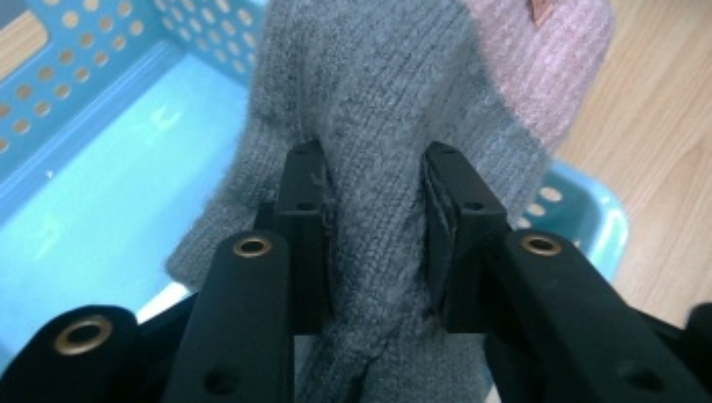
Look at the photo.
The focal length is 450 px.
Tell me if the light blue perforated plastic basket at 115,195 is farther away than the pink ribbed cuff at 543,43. yes
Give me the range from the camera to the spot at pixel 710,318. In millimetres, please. About 66 mm from the camera.
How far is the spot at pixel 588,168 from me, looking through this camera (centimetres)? Roughly 26.9 cm.
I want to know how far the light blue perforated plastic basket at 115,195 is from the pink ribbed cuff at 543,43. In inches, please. roughly 9.2 in
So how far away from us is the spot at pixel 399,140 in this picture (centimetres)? It's roughly 10.0 cm from the lens.
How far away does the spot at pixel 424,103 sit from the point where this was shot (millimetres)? Its depth is about 101 mm.
